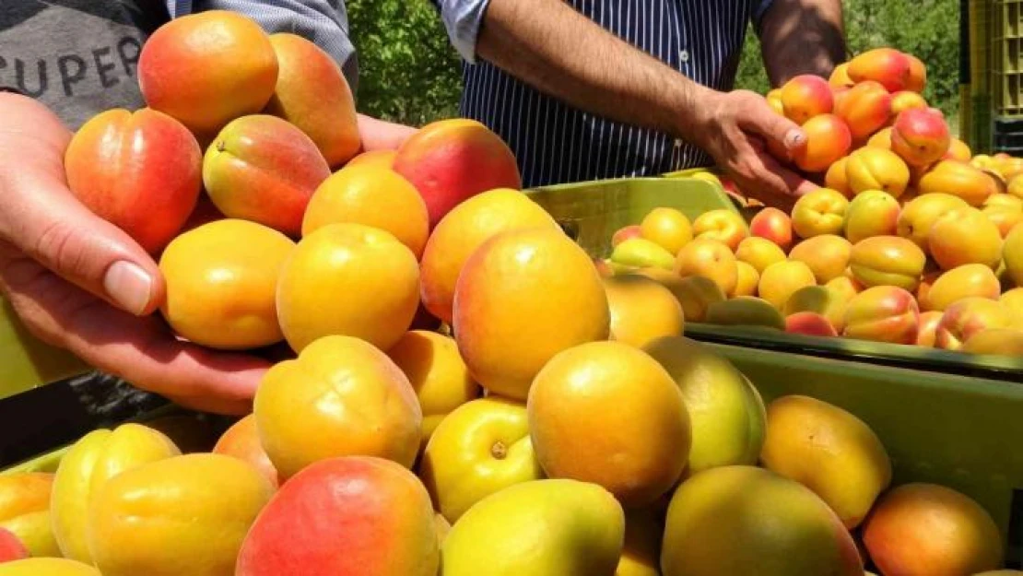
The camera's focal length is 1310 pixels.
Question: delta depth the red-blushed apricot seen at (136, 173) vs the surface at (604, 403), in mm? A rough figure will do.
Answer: 90 mm.

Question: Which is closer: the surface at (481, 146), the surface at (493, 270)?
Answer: The surface at (493, 270).

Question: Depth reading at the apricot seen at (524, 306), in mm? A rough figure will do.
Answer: 393 mm.

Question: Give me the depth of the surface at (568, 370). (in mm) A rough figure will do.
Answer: 371 mm.

